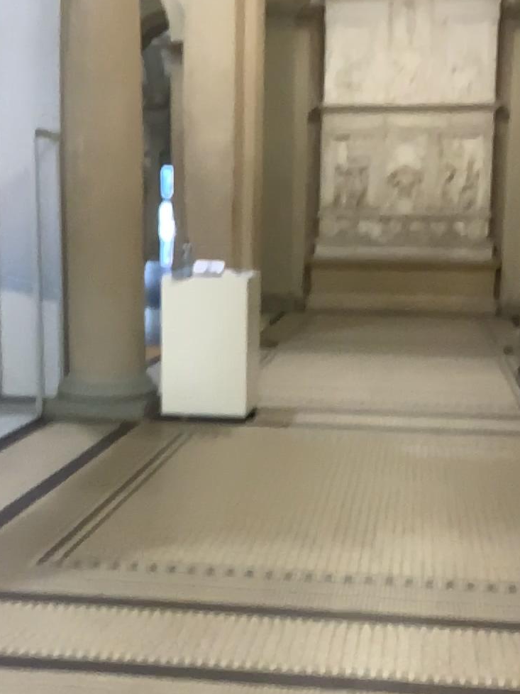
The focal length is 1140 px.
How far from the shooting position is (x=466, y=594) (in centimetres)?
431

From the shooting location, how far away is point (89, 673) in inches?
140

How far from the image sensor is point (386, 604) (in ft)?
13.9

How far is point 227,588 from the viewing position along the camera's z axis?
439 centimetres

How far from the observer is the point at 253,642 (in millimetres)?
3862

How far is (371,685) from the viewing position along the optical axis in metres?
3.50

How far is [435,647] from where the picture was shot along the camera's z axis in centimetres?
382

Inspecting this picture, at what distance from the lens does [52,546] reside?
4.86 meters
